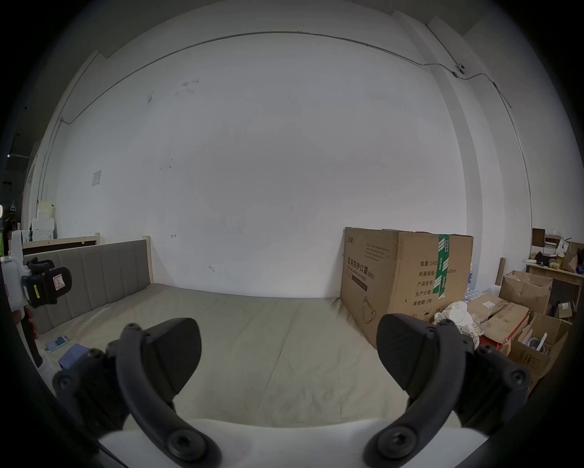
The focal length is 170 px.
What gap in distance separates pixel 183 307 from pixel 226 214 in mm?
661

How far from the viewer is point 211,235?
1.124 meters

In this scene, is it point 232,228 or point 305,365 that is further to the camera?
point 232,228

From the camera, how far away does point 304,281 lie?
1159 mm

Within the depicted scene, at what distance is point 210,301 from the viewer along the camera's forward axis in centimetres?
96.7

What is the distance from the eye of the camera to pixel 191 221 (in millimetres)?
1114

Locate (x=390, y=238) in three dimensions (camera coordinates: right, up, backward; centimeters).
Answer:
(37.2, -1.6, -58.9)

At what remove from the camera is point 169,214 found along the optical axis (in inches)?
43.47

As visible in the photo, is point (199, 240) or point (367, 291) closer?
point (367, 291)

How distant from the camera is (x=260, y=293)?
1.153m

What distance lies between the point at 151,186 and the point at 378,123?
76.29 inches

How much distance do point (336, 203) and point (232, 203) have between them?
0.702 metres

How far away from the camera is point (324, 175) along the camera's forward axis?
1125 millimetres

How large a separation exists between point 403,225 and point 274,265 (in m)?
1.019

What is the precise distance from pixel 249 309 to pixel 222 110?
4.774 ft

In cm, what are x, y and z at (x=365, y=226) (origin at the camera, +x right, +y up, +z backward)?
(51.8, 5.9, -115.3)

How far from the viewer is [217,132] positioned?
42.71 inches

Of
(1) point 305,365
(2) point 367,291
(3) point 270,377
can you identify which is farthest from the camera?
(2) point 367,291

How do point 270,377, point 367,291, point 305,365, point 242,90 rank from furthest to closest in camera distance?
point 242,90 > point 367,291 > point 305,365 > point 270,377

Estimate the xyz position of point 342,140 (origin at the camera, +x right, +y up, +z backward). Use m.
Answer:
(0.366, 0.685, -1.113)

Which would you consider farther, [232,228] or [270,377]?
[232,228]

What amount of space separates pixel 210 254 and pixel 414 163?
69.07 inches

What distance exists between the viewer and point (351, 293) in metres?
0.949
